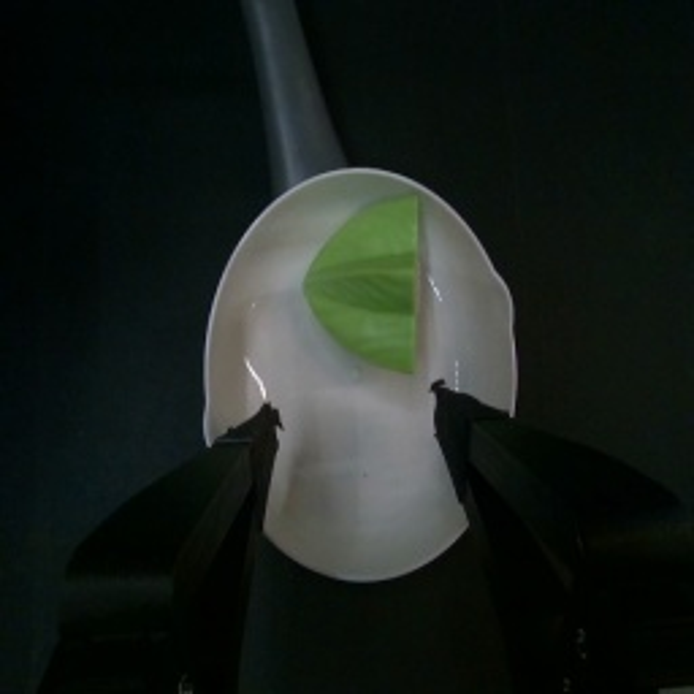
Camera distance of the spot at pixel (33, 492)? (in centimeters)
16 centimeters
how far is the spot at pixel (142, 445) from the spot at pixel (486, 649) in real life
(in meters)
0.15 meters
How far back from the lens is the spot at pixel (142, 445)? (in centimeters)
16 centimeters
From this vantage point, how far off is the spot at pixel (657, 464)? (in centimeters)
18 centimeters
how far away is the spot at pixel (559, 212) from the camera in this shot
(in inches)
7 inches
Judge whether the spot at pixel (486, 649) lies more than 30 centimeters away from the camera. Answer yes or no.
no
